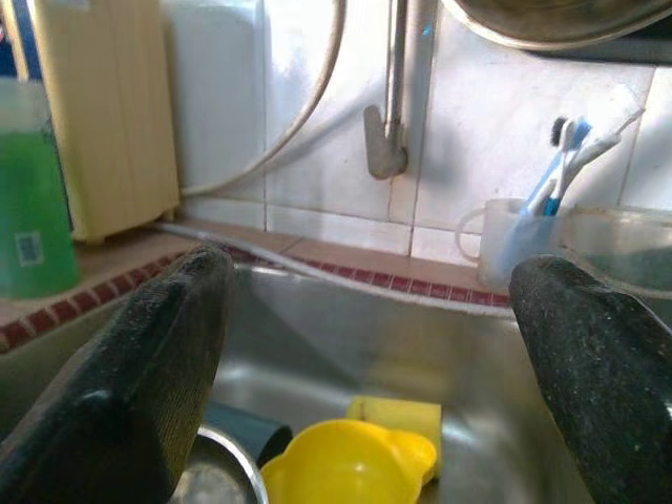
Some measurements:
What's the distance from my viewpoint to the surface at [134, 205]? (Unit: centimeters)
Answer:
The surface at [134, 205] sits about 47.2cm away.
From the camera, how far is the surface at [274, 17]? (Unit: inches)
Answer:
The depth is 18.4in.
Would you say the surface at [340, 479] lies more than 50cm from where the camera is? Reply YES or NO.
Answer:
NO
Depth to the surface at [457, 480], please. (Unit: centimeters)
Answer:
37.7cm from the camera.
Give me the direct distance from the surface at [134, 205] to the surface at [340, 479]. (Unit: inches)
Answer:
I get 14.0in.
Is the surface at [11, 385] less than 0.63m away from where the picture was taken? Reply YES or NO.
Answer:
YES
